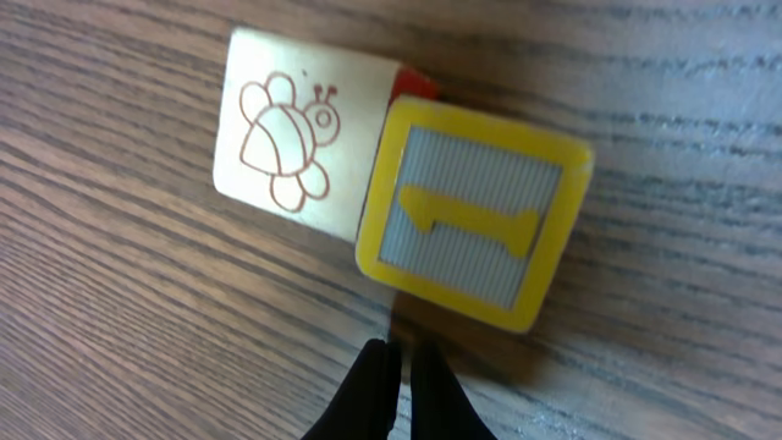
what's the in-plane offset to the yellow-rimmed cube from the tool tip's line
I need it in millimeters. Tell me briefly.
You'd go 14 mm right and 51 mm up.
